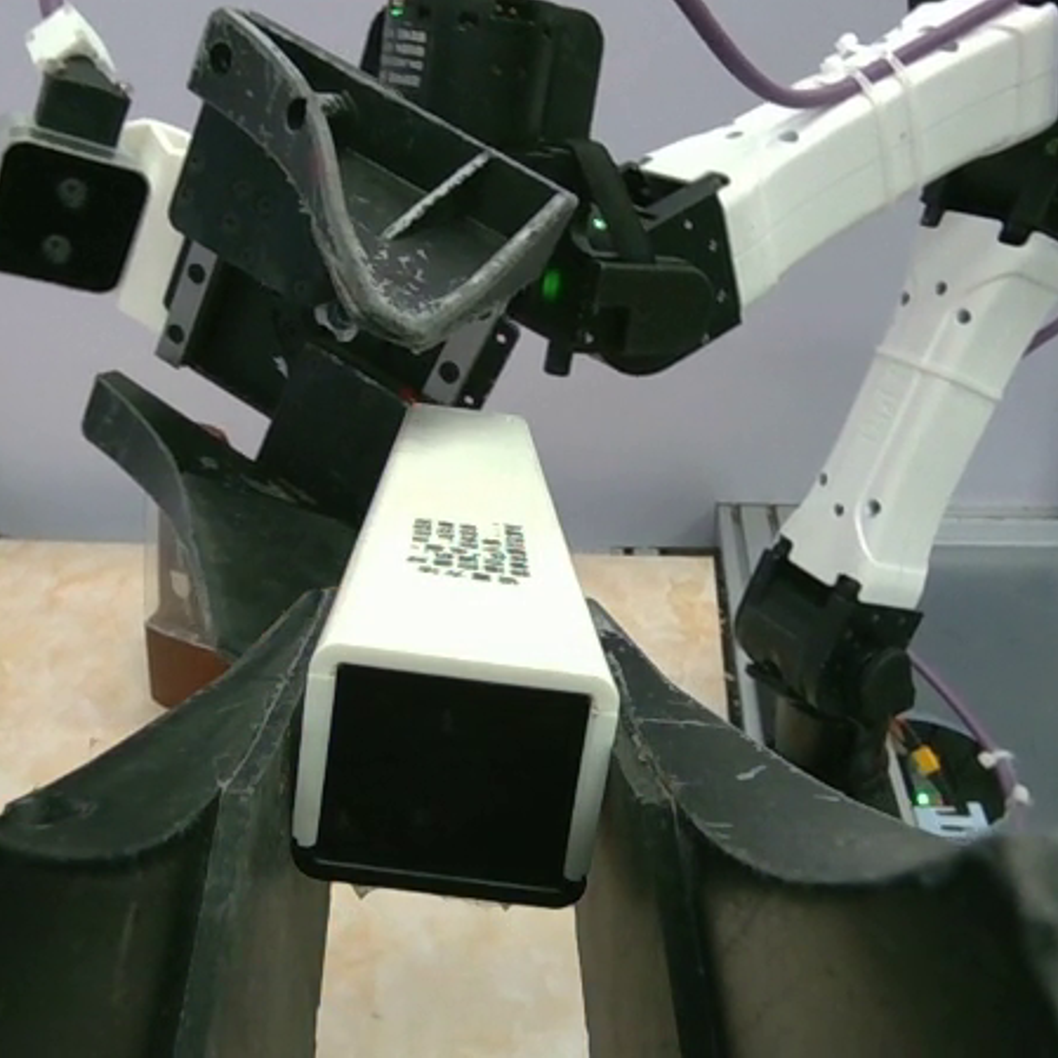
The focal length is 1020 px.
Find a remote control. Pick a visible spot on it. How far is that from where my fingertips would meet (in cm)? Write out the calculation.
Where the fingertips would meet: at (447, 625), depth ≈ 14.9 cm
Remote control: at (458, 611), depth ≈ 10.6 cm
Ahead = object depth - fingertip depth = 10.6 - 14.9 = -4.3 cm
Right of the fingertips ≈ 0.1 cm
Down from the fingertips ≈ -0.7 cm
Distance = √(ahead² + right² + down²) = √((-4.3)² + 0.1² + (-0.7)²) = 4.4 cm
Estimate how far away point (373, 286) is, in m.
0.185
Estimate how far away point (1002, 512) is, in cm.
83.7
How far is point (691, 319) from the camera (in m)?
0.362
